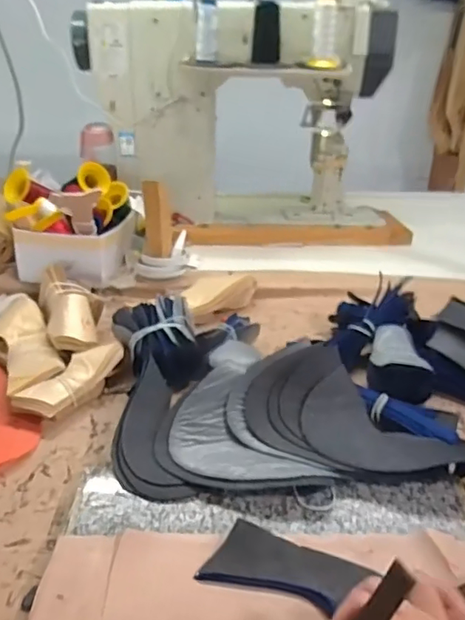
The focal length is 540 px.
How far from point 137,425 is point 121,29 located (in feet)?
2.473

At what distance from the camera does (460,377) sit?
0.688m

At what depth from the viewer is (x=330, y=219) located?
1.129 m

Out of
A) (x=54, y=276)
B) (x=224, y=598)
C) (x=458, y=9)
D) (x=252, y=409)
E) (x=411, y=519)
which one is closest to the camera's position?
(x=224, y=598)

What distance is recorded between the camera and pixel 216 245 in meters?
1.051

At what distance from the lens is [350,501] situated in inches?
21.39

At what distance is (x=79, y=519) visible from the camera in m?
0.523

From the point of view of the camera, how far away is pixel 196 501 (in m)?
0.541

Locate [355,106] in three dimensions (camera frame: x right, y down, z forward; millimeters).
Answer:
(495, -820, 2173)

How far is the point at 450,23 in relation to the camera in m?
2.001

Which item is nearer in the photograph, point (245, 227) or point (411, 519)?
point (411, 519)

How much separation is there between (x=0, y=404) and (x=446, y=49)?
2092 mm

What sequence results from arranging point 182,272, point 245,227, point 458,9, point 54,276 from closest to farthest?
1. point 54,276
2. point 182,272
3. point 245,227
4. point 458,9

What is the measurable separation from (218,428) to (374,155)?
6.460 ft

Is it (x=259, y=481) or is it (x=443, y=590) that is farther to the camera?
(x=259, y=481)

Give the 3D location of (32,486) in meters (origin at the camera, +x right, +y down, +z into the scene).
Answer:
(-0.214, 0.189, 0.578)

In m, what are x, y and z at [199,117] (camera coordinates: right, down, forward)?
(-0.063, -0.373, 1.040)

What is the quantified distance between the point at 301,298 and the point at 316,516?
43.1cm

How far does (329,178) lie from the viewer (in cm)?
113.3

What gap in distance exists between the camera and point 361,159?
2314mm

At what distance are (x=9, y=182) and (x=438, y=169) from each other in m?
1.833

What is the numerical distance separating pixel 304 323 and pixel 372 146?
166.4 centimetres

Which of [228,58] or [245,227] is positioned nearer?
[228,58]
